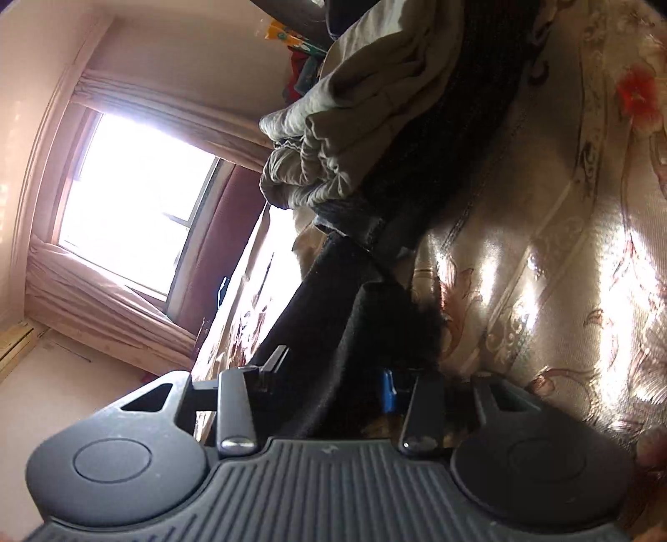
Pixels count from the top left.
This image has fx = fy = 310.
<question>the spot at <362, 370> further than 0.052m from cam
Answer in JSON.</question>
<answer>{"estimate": true}</answer>
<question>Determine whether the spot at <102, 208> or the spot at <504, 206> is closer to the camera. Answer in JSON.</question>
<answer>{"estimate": "spot at <504, 206>"}</answer>
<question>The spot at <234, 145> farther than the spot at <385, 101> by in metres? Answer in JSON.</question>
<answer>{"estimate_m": 1.871}</answer>
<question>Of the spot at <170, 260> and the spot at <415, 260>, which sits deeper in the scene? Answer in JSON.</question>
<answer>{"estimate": "spot at <170, 260>"}</answer>
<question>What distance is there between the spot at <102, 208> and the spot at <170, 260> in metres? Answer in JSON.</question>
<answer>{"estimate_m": 0.874}</answer>
